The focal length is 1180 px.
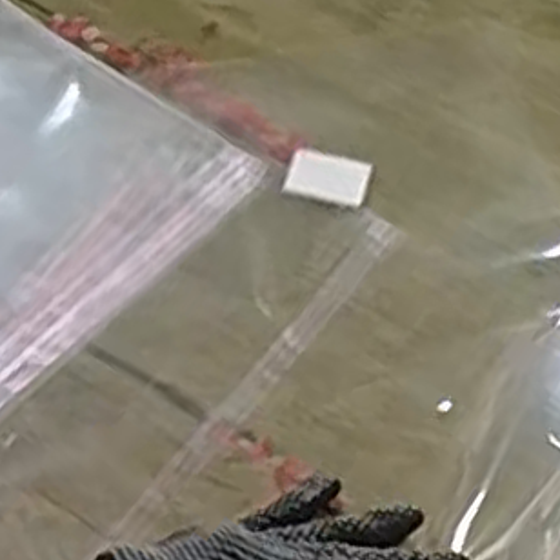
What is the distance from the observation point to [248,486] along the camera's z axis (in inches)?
19.70

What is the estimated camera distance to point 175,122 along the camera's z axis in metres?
0.603

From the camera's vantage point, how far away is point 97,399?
0.520 metres

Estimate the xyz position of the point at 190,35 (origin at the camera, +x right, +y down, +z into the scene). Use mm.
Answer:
(-49, -135, 657)

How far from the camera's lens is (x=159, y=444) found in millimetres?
509

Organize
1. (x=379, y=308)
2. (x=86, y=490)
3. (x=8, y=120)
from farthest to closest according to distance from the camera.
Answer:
(x=8, y=120), (x=379, y=308), (x=86, y=490)

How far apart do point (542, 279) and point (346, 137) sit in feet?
0.431

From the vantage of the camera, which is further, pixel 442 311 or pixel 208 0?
pixel 208 0

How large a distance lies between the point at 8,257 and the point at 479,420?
0.236 meters

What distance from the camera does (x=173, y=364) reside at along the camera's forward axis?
53.1cm

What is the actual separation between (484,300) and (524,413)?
2.45 inches

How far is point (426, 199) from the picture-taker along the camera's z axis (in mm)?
585

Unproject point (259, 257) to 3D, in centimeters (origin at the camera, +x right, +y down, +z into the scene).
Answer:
(-1.0, -1.1, 56.3)

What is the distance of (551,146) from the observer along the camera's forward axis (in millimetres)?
610

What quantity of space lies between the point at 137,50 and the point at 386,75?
137 millimetres

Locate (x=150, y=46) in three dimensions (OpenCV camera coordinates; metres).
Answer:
(-0.071, -0.128, 0.652)

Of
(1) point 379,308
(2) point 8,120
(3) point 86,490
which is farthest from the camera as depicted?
(2) point 8,120

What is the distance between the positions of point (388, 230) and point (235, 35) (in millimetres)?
160

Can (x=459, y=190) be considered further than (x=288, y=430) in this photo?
Yes

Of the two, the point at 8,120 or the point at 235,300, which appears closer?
the point at 235,300

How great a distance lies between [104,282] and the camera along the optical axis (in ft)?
1.819

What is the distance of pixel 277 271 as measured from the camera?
55.8 centimetres

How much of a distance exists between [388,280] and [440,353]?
0.151ft
